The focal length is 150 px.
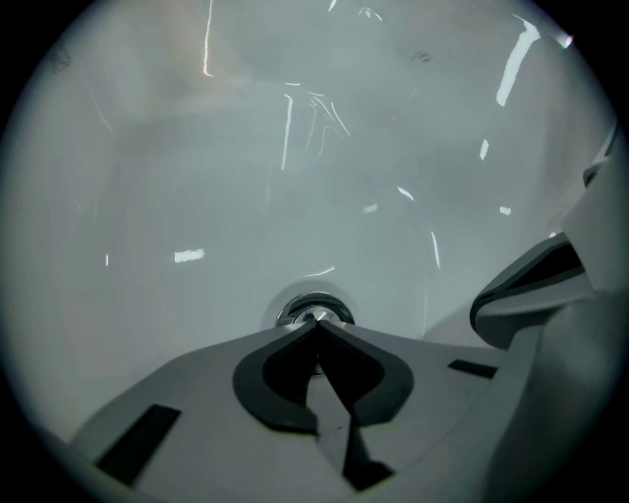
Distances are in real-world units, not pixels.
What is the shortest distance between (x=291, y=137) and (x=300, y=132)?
29 millimetres

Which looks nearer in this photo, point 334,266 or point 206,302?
point 206,302

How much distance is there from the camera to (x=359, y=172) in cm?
20.3

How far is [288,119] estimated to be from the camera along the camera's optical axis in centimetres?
22.1

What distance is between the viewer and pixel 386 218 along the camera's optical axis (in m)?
0.18

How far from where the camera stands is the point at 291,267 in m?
0.12

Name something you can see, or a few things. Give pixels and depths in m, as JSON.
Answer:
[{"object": "stopper", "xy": [313, 312], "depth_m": 0.115}]

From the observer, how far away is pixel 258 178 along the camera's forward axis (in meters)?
0.15

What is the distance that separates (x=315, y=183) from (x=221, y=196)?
0.344 ft

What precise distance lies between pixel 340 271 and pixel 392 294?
0.06m

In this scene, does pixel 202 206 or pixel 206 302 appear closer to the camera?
pixel 206 302

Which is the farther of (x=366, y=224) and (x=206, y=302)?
(x=366, y=224)

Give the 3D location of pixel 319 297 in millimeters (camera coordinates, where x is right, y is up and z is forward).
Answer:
(4, -39, 119)

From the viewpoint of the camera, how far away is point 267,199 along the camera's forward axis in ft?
0.46

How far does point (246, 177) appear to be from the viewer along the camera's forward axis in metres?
0.14

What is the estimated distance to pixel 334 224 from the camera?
0.499 ft

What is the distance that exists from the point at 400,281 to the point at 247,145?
252mm

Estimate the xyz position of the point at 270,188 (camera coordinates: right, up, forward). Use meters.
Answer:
(-0.046, 0.065, 0.146)
